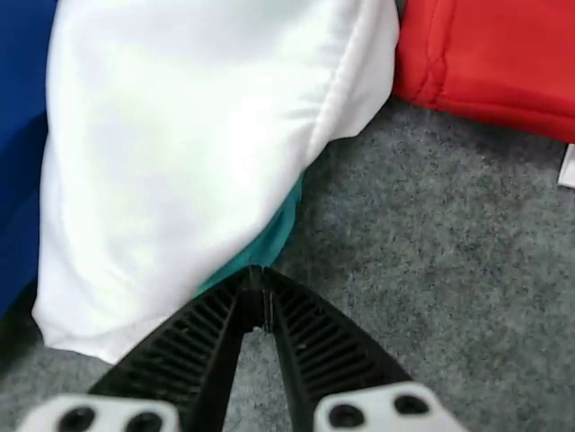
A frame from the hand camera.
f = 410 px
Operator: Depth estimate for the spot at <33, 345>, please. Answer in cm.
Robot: The spot at <33, 345> sits about 15.8 cm away.
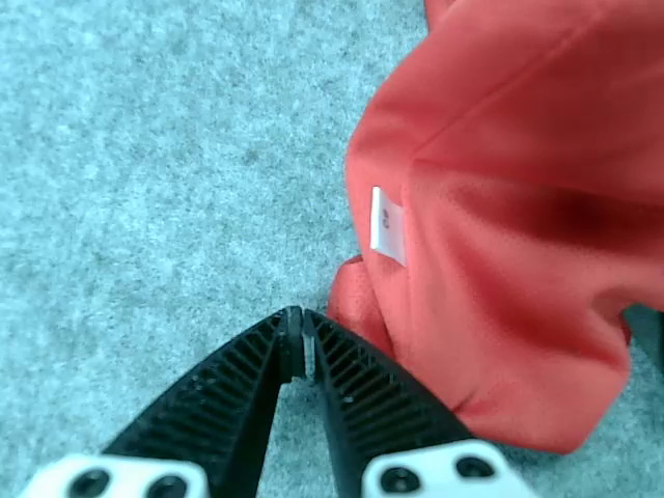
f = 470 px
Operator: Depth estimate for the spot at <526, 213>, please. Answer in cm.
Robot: The spot at <526, 213> sits about 12.4 cm away.
